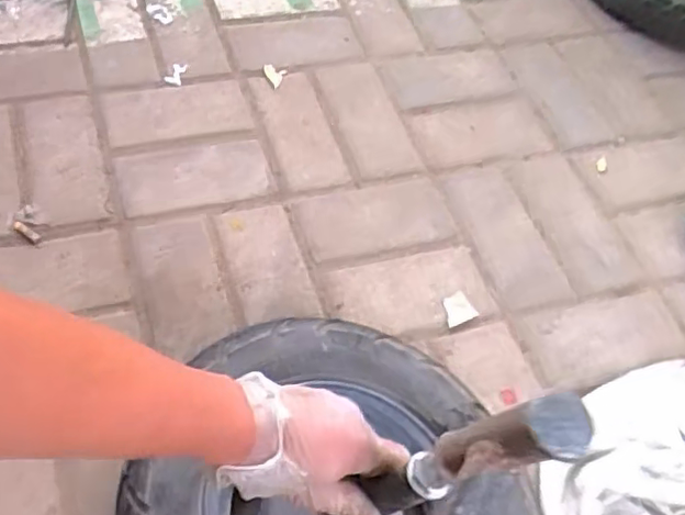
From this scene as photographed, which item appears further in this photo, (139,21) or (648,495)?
(139,21)

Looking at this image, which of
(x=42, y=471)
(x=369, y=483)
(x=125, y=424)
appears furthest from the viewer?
(x=42, y=471)

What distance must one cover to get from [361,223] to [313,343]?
221mm

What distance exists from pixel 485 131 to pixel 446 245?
0.658 feet

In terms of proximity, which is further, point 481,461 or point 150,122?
point 150,122

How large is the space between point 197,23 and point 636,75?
648 millimetres

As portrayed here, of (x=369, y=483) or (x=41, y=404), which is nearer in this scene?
(x=41, y=404)

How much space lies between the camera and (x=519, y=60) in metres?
1.01

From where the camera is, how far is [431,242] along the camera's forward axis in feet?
2.64

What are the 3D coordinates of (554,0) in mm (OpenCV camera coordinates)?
(326, -414, 1097)

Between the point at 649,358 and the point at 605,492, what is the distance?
18.2cm

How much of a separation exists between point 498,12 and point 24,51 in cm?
72.2

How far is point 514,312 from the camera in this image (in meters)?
0.79

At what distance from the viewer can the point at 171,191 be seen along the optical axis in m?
0.72

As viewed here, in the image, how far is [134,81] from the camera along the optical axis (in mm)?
790

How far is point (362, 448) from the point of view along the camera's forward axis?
43.3cm

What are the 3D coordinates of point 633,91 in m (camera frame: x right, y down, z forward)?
(0.401, -0.243, 1.020)

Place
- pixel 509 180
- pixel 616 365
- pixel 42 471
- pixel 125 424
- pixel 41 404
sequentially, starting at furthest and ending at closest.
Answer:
pixel 509 180 > pixel 616 365 > pixel 42 471 > pixel 125 424 > pixel 41 404

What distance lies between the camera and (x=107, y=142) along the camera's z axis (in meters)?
0.74

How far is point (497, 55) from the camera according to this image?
100.0 cm

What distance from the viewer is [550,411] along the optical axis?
306mm

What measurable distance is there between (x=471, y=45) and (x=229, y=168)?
1.440 feet

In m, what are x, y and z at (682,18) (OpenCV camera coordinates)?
(0.485, -0.360, 1.063)
